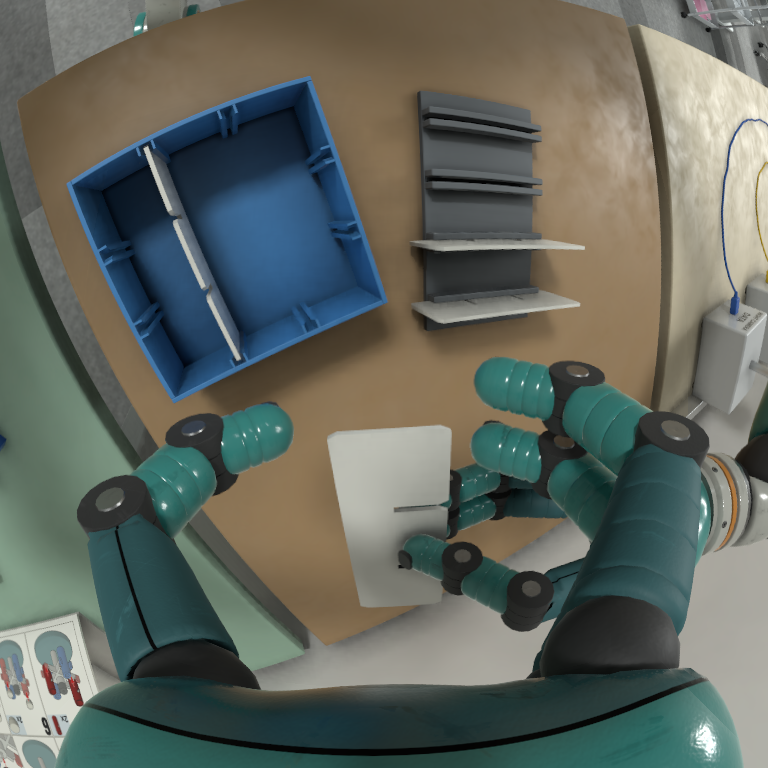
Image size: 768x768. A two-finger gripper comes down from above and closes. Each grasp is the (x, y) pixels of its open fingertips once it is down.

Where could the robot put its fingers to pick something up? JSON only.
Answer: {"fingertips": [[482, 103], [483, 148]]}

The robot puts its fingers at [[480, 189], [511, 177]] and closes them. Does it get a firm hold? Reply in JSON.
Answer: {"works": false, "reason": "too_narrow"}

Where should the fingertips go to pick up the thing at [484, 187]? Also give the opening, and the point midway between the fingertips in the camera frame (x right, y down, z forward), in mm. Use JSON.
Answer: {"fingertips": [[484, 159], [485, 206]], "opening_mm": 36, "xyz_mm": [75, -149, 253]}

